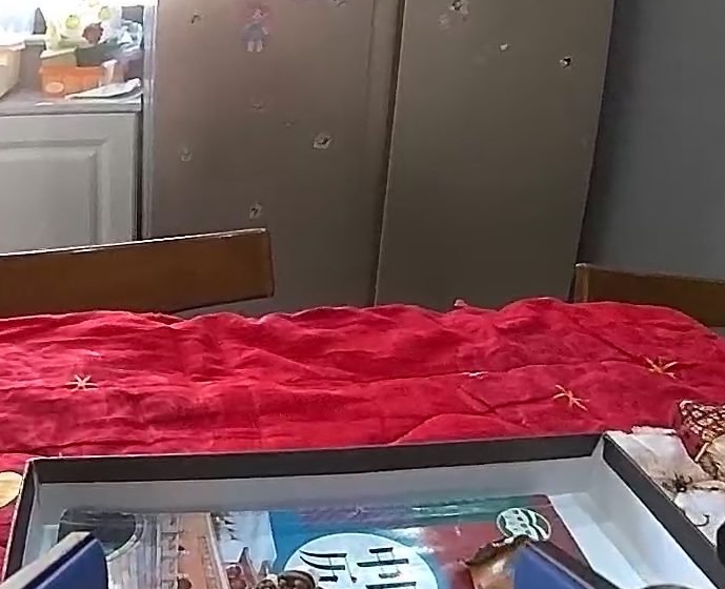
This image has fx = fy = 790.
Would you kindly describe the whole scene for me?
A table with a wrinkled red covering has an open, dark-rimmed tray or box lid on it, holding a colourful printed item and some small brown objects. Wooden chair backs stand behind the table, with a grey-brown fridge-like surface dotted with small decorations further back. At the left, a pale cabinet with various items on top sits in bright light.
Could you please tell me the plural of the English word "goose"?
The plural of "goose" is "geese".
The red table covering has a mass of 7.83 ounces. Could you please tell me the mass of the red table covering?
The red table covering has a mass of 7.83 ounces.
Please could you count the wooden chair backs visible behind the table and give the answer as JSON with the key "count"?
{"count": 2}
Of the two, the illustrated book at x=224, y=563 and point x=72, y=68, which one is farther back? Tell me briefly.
Point x=72, y=68 is more distant.
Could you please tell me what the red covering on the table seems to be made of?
It seems to be made of a thin, wrinkled fabric.
